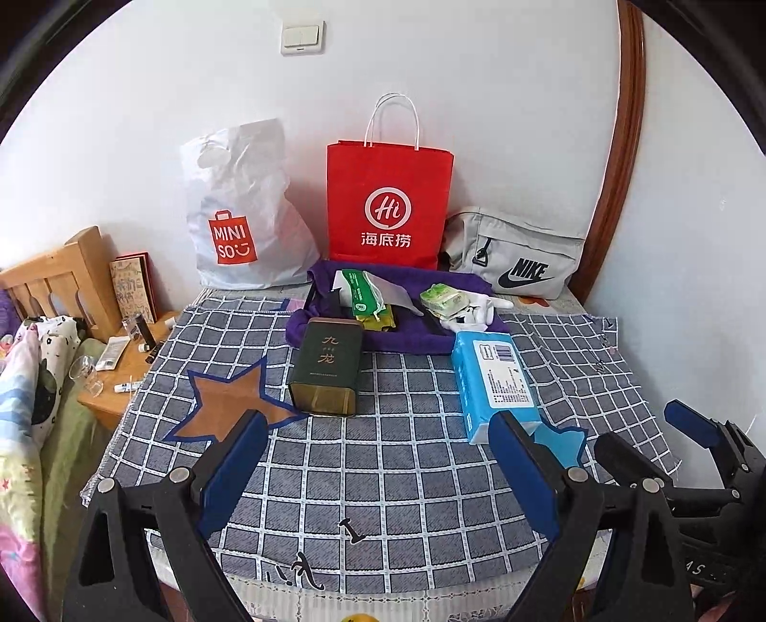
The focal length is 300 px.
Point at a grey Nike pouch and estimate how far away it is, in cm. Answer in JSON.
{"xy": [517, 258], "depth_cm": 56.6}
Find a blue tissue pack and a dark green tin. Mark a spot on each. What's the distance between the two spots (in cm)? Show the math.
Blue tissue pack: at (493, 383), depth: about 35.1 cm
Dark green tin: at (328, 366), depth: about 34.6 cm
Offset in the image plane: about 20.7 cm
Depth offset = 35.1 - 34.6 = 0.5 cm
Straight-line distance = sqrt(offset in the image plane^2 + depth offset^2) = sqrt(20.7^2 + 0.5^2) = 20.7 cm
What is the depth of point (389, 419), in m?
0.367
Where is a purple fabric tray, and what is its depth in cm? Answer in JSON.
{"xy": [407, 337], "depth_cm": 43.8}
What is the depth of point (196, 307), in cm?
48.8
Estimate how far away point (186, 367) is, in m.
0.386
